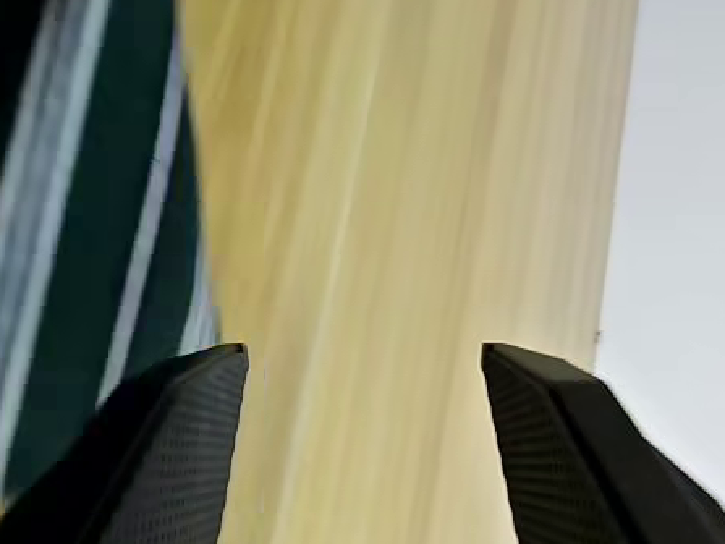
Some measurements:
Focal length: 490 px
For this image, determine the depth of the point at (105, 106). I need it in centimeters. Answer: 11.1
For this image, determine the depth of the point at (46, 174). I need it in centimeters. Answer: 10.2
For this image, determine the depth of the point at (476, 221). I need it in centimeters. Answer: 30.1
